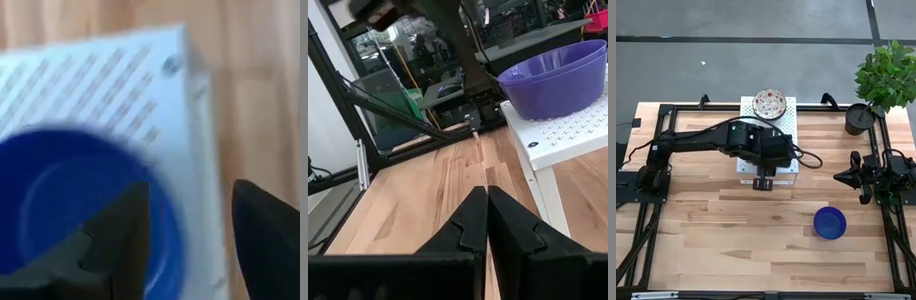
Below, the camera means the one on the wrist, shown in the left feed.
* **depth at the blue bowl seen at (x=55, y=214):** 0.224 m
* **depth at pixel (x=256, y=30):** 0.352 m
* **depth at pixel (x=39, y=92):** 0.255 m
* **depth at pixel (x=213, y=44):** 0.362 m
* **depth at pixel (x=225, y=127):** 0.360 m
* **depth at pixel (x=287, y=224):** 0.078 m
